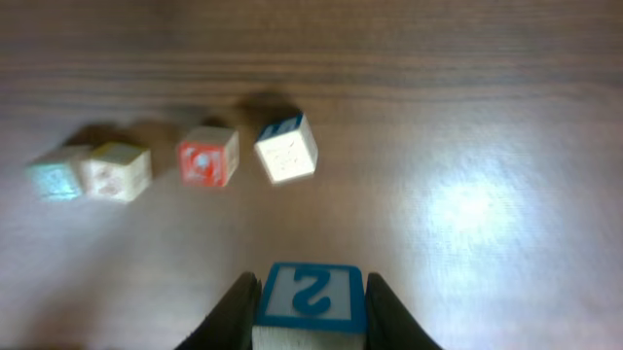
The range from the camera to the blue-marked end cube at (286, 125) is 205mm.
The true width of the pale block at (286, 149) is 38mm.
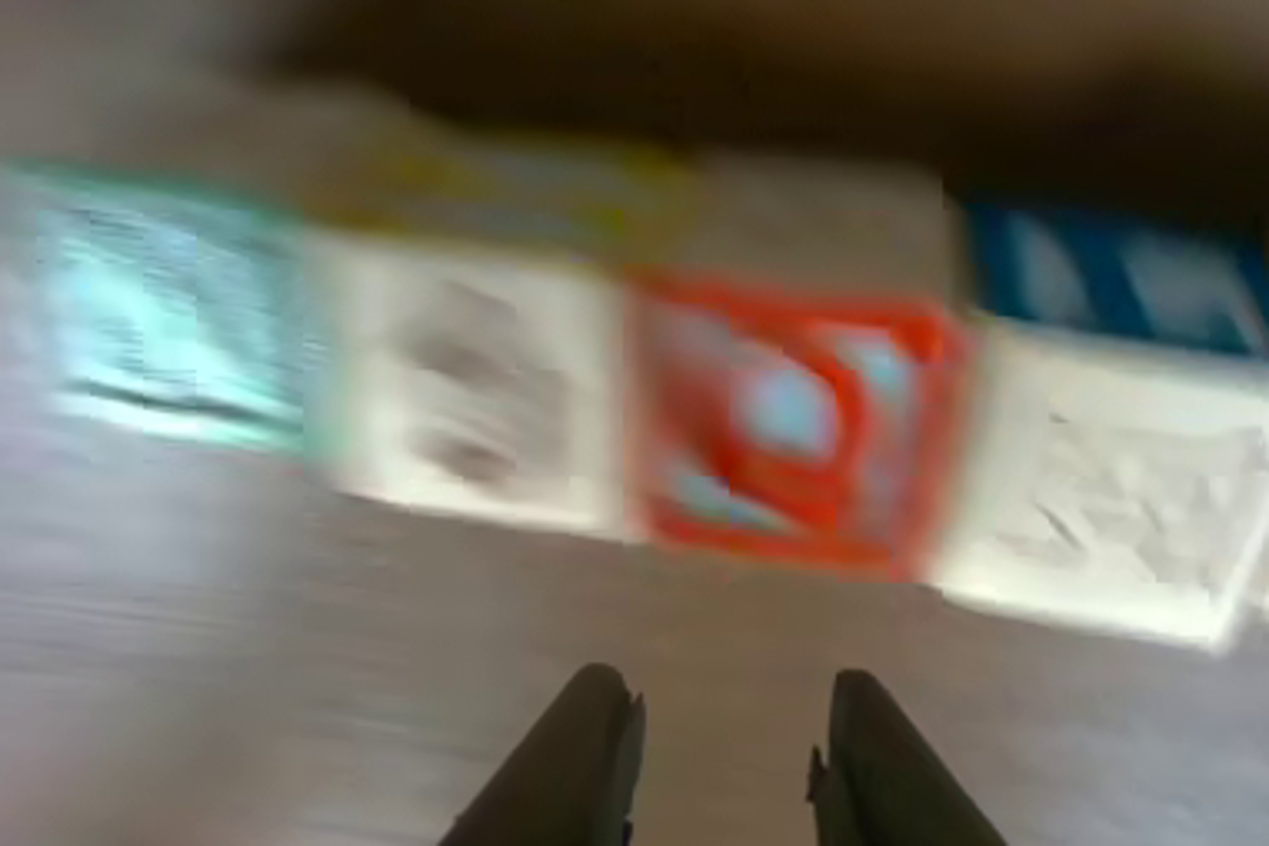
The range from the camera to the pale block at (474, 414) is 108mm.
